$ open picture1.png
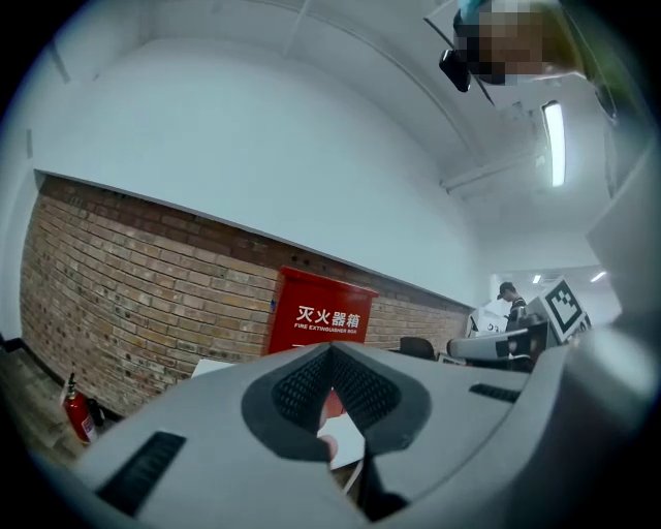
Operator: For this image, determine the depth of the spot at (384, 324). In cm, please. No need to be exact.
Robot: Estimated at 115 centimeters.
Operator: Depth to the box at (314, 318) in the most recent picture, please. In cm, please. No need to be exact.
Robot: Around 46 centimeters.
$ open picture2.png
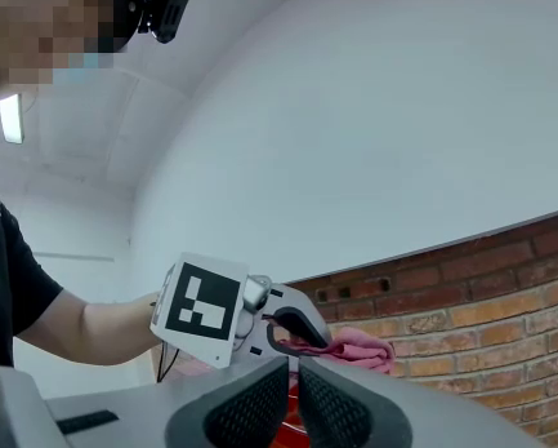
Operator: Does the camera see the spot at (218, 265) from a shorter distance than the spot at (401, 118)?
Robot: Yes.
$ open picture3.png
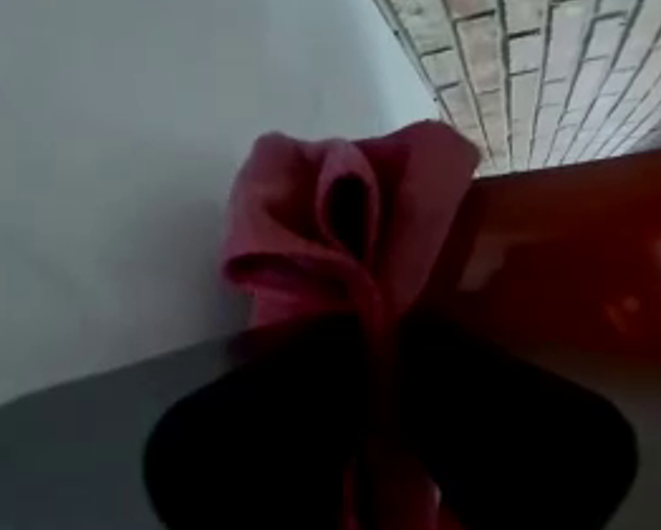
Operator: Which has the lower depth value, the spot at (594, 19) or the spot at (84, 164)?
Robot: It's the spot at (84, 164).
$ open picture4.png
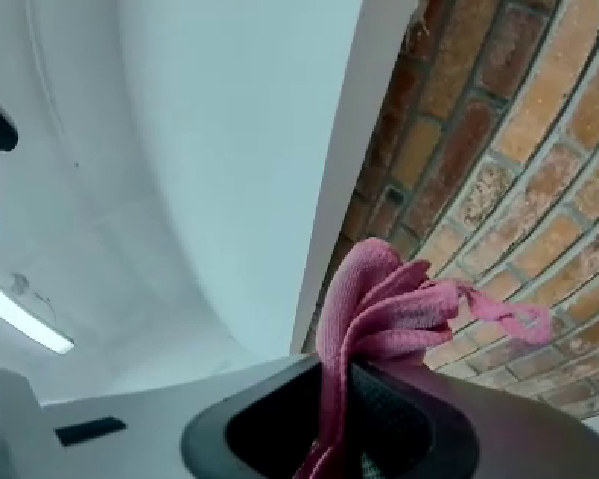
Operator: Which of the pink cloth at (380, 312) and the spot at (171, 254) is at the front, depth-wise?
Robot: The pink cloth at (380, 312) is nearer.
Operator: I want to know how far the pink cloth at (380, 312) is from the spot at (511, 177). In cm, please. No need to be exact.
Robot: It comes to 28 centimeters.
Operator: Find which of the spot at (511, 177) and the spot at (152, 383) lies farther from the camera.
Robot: The spot at (152, 383), it's more distant.
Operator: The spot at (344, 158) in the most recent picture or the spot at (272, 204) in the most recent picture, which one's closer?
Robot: The spot at (344, 158) in the most recent picture sits closer.
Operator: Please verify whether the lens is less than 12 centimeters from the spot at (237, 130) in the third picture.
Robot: No.
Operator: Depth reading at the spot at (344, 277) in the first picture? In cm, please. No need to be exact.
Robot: It's 101 centimeters away.
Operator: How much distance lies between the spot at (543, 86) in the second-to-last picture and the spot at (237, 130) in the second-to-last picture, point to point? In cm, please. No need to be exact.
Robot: About 60 centimeters apart.
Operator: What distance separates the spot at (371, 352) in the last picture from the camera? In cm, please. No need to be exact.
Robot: Somewhere near 10 centimeters.
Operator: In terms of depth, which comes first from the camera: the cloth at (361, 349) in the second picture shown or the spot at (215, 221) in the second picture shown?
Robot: The cloth at (361, 349) in the second picture shown, I think.
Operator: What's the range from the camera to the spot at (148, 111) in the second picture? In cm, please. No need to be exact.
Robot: Close to 158 centimeters.
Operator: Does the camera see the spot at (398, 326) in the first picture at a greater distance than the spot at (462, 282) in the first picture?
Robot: No.
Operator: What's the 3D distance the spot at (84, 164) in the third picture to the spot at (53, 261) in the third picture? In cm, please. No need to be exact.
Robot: approx 3 centimeters
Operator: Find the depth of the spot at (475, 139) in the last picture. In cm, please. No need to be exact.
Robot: 23 centimeters, roughly.
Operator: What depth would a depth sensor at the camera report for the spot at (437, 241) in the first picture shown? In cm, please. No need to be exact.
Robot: The spot at (437, 241) in the first picture shown sits about 136 centimeters away.
